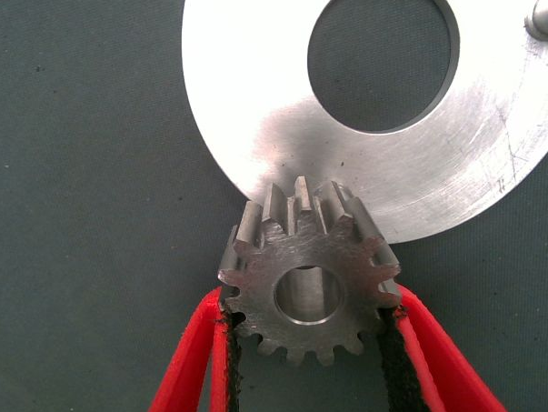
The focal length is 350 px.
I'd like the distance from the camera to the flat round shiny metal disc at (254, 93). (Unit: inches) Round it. 5
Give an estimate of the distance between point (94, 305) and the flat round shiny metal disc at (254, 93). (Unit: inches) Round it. 5
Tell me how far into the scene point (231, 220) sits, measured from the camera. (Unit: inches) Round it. 6
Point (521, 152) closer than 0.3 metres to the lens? Yes
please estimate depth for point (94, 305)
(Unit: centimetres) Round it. 16
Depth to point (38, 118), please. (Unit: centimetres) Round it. 14
